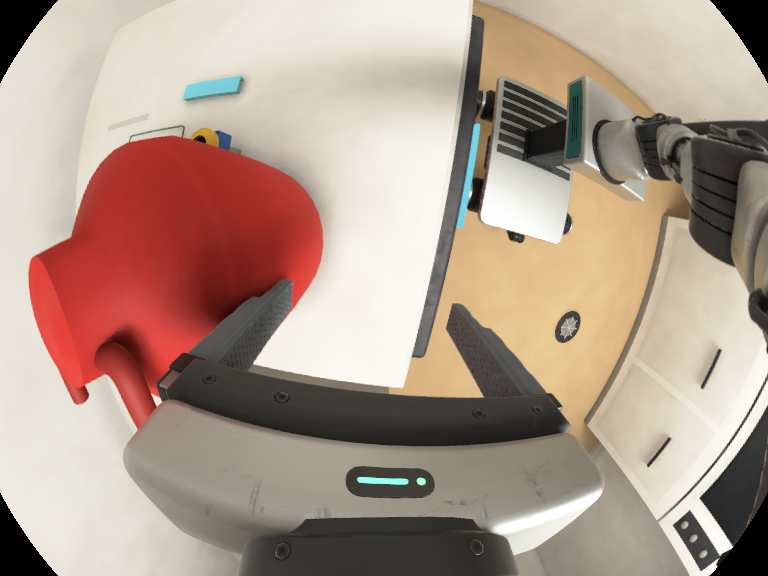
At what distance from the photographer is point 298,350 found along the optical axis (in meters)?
0.454

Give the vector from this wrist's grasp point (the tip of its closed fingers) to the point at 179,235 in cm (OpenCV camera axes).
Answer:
(-10.5, -4.4, -9.4)

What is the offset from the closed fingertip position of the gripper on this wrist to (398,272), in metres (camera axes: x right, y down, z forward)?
(0.033, -0.039, 0.210)

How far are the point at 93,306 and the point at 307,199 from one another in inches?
10.86

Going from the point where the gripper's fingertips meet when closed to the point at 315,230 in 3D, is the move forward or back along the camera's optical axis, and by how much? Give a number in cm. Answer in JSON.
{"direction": "forward", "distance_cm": 10.8}

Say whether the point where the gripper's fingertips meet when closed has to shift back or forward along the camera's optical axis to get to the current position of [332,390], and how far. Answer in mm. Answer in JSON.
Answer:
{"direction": "back", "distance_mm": 134}

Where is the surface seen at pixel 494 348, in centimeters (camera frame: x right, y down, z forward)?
(6.3, 3.5, 13.9)

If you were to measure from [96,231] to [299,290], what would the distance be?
0.685 ft

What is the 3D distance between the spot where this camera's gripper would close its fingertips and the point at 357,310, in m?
0.231

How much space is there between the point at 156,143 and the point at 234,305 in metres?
0.125

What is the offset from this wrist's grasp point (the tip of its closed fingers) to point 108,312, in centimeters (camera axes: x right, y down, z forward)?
(-14.1, -0.1, -12.2)

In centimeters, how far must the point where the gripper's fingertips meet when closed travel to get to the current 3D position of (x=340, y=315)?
23.9

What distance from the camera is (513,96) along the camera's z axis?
0.636 m

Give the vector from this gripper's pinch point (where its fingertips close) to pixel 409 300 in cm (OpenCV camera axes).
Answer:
(5.2, 0.6, 22.5)

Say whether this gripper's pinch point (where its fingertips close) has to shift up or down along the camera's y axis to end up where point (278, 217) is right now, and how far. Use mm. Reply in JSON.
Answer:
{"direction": "up", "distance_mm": 72}

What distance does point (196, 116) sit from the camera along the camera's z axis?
12.31 inches

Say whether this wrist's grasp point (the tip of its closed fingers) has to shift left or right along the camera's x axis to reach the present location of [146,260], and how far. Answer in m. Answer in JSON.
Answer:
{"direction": "left", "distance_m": 0.123}

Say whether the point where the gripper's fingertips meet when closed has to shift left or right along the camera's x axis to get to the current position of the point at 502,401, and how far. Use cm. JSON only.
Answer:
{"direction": "right", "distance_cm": 5.0}

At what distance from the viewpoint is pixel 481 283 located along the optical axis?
1452 mm

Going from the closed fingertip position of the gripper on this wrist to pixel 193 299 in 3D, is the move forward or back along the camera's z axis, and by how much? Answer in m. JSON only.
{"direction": "back", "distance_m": 0.083}
